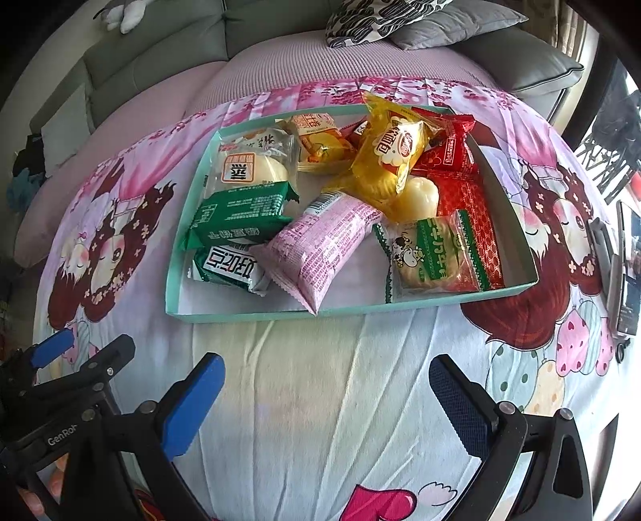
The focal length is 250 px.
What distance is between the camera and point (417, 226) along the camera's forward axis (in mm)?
164

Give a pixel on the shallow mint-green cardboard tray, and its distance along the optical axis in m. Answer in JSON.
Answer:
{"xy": [401, 305], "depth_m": 0.150}

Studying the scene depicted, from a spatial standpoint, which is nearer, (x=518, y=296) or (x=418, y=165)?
(x=518, y=296)

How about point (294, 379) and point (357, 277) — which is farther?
point (357, 277)

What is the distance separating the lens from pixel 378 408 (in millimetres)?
149

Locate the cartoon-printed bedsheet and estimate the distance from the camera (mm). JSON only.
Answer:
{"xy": [321, 381], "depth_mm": 160}

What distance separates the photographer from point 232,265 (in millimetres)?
171

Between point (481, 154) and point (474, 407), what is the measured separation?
23.7 centimetres

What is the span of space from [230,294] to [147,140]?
1.394ft

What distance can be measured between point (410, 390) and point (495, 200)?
0.600ft

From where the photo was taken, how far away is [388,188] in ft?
0.540

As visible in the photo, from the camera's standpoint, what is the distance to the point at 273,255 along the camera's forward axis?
0.149m

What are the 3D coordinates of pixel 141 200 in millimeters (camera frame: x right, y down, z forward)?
(-259, -116, 263)

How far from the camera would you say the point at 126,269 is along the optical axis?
8.79 inches

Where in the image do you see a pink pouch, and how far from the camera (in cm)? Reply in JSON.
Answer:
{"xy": [325, 245], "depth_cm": 14.9}

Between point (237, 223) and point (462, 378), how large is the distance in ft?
0.497

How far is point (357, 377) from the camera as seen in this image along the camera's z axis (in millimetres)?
159

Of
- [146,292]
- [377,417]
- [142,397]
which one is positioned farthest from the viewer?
[146,292]

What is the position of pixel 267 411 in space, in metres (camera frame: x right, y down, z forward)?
(-0.041, 0.092, 0.156)

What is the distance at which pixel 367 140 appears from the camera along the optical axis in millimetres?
160
